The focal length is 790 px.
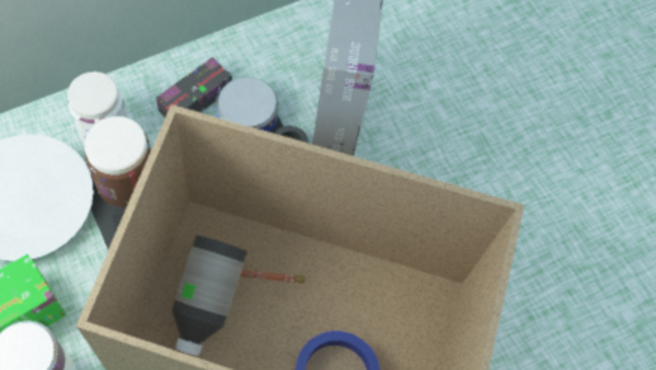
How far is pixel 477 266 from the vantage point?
94.6 centimetres

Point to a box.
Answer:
(195, 88)

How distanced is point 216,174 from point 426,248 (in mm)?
264

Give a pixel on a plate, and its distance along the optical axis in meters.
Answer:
[21, 197], 1.015 meters

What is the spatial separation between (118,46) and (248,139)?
25.00 inches

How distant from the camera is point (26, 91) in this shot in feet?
4.461

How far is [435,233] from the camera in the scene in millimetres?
919

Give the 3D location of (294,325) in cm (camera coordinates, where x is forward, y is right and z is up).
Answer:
(97.1, -4.1, -17.3)

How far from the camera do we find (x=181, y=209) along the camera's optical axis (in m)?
1.002

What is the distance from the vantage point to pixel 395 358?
964 mm

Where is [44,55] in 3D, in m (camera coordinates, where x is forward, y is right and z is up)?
(1.308, -0.475, 0.219)

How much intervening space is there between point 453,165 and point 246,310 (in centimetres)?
34.5

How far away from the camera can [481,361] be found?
749 mm

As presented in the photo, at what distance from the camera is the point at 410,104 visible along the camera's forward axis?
113.6 centimetres

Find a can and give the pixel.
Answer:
(248,103)

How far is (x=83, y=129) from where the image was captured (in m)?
0.998
